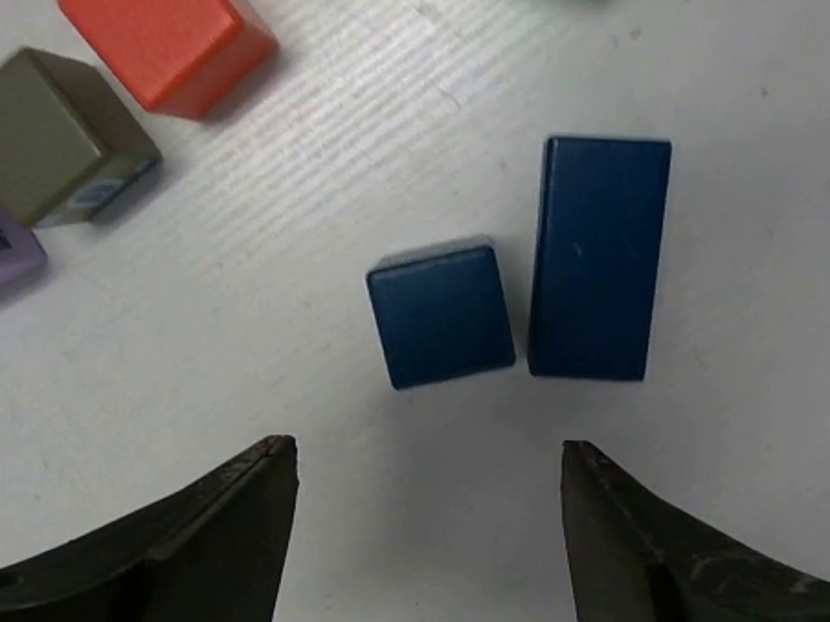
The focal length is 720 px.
Filling the blank in 'the dark blue cube at pixel (605, 188) is to the ___ of the green block at pixel (46, 133)', which word makes it false, left or right?
=> Left
If you scatter-plot the objects' pixel coordinates on matplotlib's default y-up axes without inverting them, which of the green block at pixel (46, 133) or the red cube at pixel (153, 4) is plotted lower?
=> The red cube
Is it wrong to say the green block at pixel (46, 133) isn't to the right of the dark blue cube at pixel (605, 188)?
=> No
